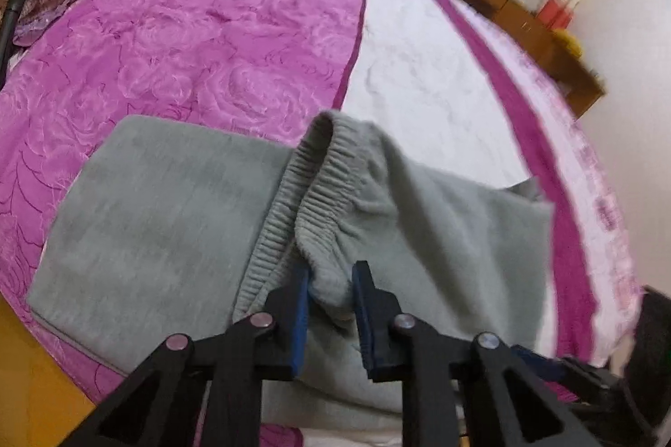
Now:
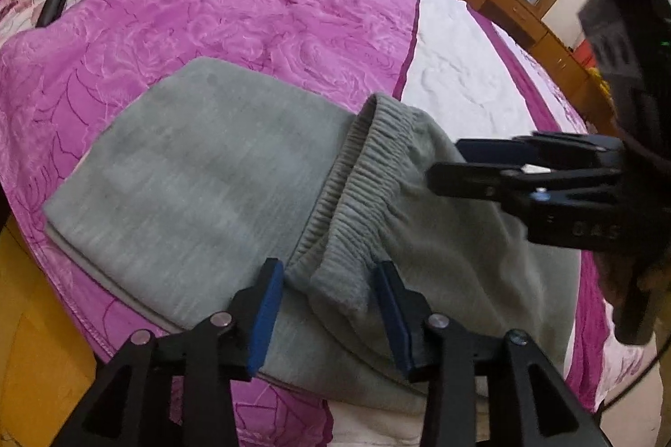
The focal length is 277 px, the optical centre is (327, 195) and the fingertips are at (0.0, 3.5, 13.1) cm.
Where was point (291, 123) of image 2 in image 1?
[218, 173]
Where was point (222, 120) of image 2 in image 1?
[151, 185]
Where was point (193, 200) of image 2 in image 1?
[139, 271]
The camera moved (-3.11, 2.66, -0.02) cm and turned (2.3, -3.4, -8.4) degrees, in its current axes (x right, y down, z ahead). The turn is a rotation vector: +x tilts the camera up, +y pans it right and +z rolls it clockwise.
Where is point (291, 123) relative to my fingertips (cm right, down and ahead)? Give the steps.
In image 1: (218, 173)
Lens distortion: too large to triangulate
Depth by eye ≈ 15.4 cm
Right of the camera ≈ -2.1 cm
Down from the camera ≈ -4.2 cm
From the fingertips = (right, down, depth) - fingertips = (-2.1, -4.2, 15.4) - (0.0, 3.5, 13.1) = (-2.1, -7.7, 2.3) cm
Between the fingers? no
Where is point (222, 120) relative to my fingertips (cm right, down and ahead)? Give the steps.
In image 1: (151, 185)
Lens distortion: noticeable, but triangulation still works here
Without the rotation = (151, 185) rotated by (-2.3, 3.4, 8.4) degrees = (176, 173)
Disparity in y = 173 - 120 = 53 px
Pixels from centre = 173 - 195 = -22 px
Depth = (focal length · move down - pixels from centre · move ahead) / disparity = (277 · 2.66 - (-22) · (-0.02)) / 53 = (736.82 - 0.44) / 53 = 736.38 / 53 = 13.9 cm
Right of the camera ≈ -5.7 cm
Down from the camera ≈ -4.1 cm
From the fingertips = (right, down, depth) - fingertips = (-5.7, -4.1, 13.9) - (0.0, 3.5, 13.1) = (-5.7, -7.6, 0.8) cm
Between the fingers? no
